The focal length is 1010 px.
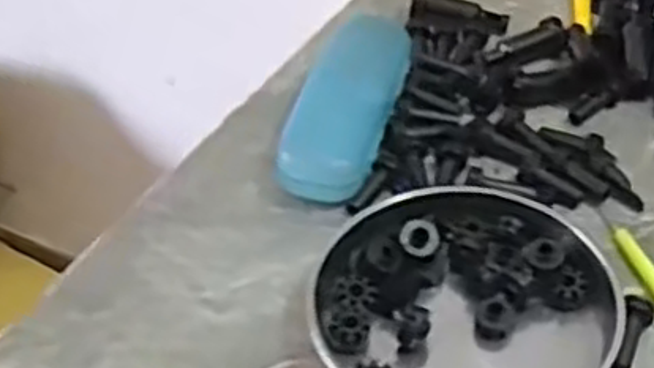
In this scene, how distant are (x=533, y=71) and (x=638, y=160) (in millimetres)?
97

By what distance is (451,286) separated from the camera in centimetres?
50.3

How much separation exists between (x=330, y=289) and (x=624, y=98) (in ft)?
0.825

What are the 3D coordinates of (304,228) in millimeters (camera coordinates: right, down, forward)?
(-11, 23, 536)

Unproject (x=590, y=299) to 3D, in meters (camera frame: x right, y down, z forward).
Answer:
(0.127, 0.056, 0.478)

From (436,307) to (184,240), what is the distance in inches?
5.14

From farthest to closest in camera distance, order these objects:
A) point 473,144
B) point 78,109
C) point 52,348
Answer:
point 78,109 → point 473,144 → point 52,348

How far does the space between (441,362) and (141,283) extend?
5.88 inches

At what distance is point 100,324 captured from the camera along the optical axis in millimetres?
488

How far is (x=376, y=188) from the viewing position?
0.543m

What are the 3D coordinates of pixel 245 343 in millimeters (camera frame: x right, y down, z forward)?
(-36, 73, 478)

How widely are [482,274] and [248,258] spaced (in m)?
0.119

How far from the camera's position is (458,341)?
484 mm

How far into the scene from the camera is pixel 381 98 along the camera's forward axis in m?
0.581

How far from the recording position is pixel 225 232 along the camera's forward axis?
1.733 ft

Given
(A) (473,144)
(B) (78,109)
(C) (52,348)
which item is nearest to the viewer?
(C) (52,348)

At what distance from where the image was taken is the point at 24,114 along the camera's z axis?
148.4cm

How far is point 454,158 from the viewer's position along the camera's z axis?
560 mm

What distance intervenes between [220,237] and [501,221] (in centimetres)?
14.2

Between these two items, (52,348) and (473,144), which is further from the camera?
(473,144)

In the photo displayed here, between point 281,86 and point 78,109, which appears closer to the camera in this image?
point 281,86

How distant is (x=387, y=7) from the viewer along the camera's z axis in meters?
0.709
